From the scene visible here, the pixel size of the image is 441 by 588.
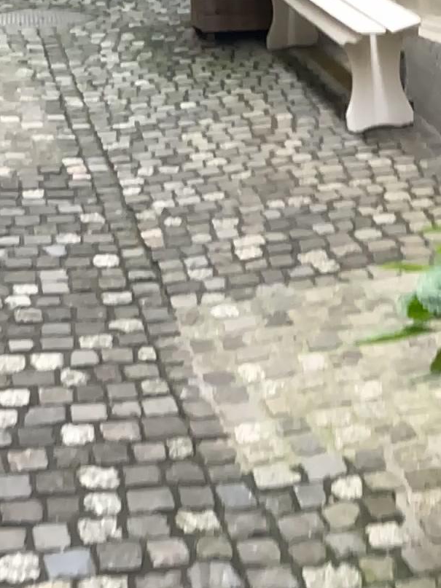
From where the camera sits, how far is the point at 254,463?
2.75 metres

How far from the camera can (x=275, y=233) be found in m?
4.06

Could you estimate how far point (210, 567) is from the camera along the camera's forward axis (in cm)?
240

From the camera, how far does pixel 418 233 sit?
4.02 metres

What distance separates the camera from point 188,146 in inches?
197

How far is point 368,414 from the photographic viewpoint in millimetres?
2949

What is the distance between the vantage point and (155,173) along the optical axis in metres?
4.68

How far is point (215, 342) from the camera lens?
11.0 ft
